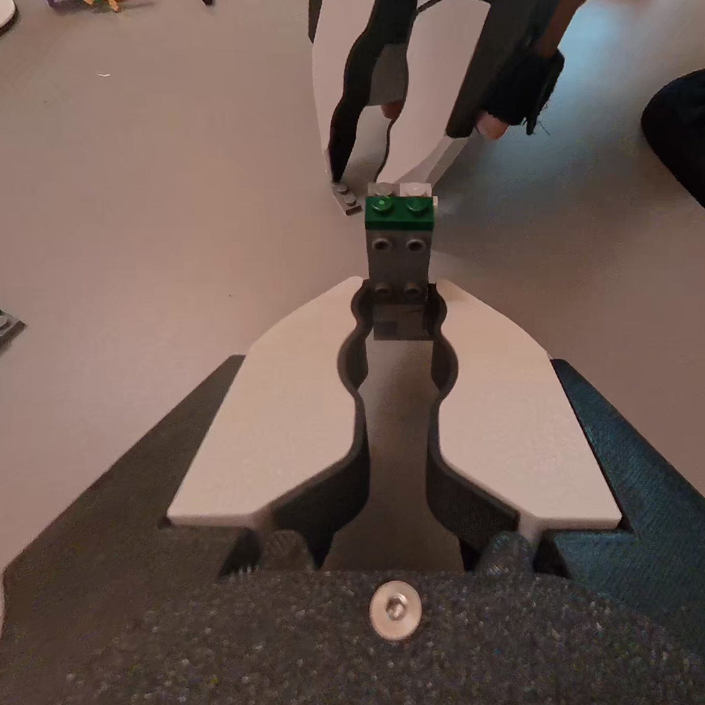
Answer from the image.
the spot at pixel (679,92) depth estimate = 0.208 meters.
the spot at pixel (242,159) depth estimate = 0.217 meters.
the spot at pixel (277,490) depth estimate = 0.070 meters.
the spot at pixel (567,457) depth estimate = 0.070 meters.
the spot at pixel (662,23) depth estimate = 0.263 meters.
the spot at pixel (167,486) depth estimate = 0.072 meters.
